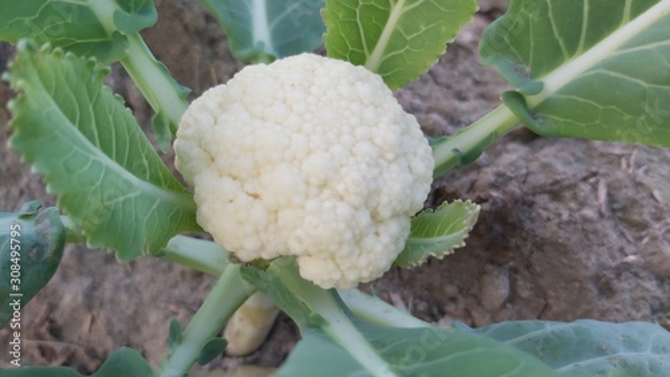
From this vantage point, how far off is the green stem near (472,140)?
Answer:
The z-distance from the camera to the green stem near (472,140) is 67.1 centimeters.
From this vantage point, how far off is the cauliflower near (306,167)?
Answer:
The z-distance from the camera to the cauliflower near (306,167) is 57.4 centimeters.
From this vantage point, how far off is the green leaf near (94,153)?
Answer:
The z-distance from the camera to the green leaf near (94,153) is 50.6 centimeters.
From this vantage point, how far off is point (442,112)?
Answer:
The z-distance from the camera to point (442,112) is 82.4 centimeters.
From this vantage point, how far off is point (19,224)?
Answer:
The z-distance from the camera to point (19,224) is 61.3 centimeters.
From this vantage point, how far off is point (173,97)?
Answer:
The z-distance from the camera to point (173,97) is 65.5 centimeters.
